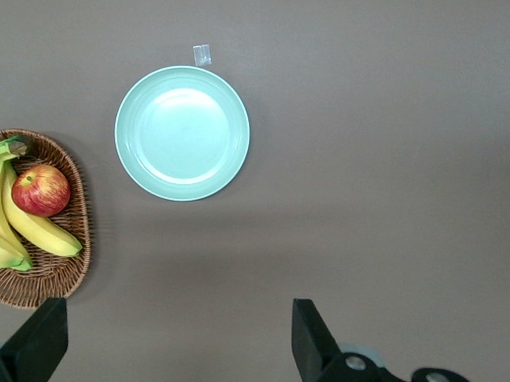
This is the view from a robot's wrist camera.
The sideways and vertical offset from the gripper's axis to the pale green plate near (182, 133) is 0.9 in left and 2.8 in up.
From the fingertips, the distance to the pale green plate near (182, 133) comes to 16.7 in.
